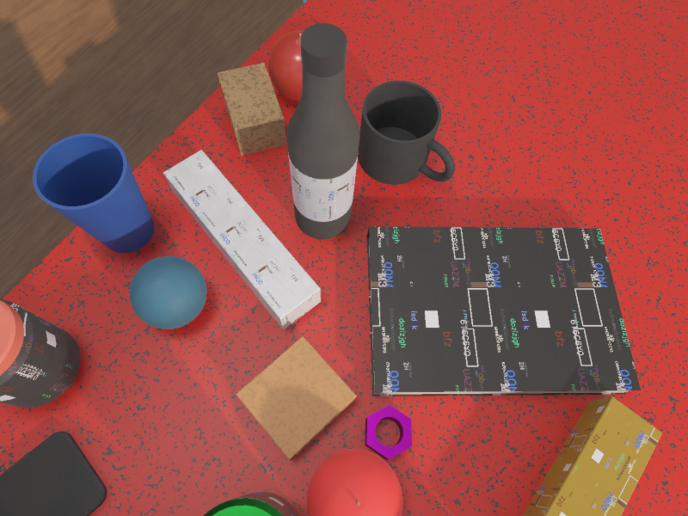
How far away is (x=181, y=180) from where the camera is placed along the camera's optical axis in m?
0.486

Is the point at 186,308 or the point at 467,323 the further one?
the point at 467,323

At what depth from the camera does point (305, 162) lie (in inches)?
15.29

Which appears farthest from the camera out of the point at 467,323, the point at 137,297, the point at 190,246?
the point at 190,246

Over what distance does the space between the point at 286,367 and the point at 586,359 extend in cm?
27.3

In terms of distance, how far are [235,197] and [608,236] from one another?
1.308 ft

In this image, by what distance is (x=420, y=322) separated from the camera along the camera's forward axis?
45.2 cm

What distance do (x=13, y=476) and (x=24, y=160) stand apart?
0.534 metres

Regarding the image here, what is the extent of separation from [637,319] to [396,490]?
0.306 metres

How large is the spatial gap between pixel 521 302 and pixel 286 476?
26.7 centimetres

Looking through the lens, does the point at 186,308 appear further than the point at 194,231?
No

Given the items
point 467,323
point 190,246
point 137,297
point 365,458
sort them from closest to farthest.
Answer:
point 365,458 < point 137,297 < point 467,323 < point 190,246

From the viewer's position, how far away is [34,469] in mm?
404

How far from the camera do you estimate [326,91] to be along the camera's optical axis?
0.332 m

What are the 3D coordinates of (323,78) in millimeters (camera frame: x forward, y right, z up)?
(322, -13, 119)

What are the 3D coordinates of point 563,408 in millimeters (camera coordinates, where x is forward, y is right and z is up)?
(450, 204, -140)

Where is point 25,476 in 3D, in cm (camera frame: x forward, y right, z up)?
(40.2, -26.4, -18.1)

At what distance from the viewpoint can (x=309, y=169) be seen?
0.395 meters

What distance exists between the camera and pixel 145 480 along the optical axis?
1.350 feet

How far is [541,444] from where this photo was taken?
1.432 feet

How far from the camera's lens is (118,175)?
462 millimetres

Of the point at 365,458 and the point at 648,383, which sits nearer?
the point at 365,458

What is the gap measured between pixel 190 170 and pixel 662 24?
657mm
